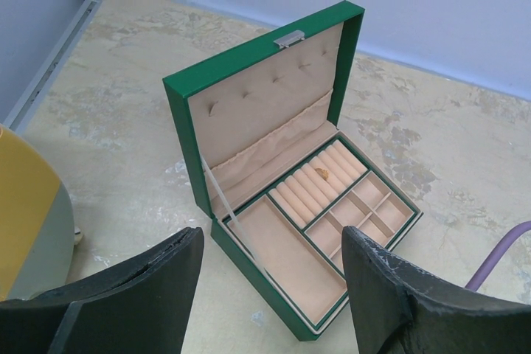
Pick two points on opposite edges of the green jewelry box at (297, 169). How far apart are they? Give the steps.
Physical span ≈ 28.8 cm
Opposite edges: (260, 37), (338, 312)
Span in pixels = √((338 - 260)² + (312 - 37)²) = 286 px
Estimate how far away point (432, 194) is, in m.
0.530
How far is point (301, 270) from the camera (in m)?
0.372
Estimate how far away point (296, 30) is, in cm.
28.6
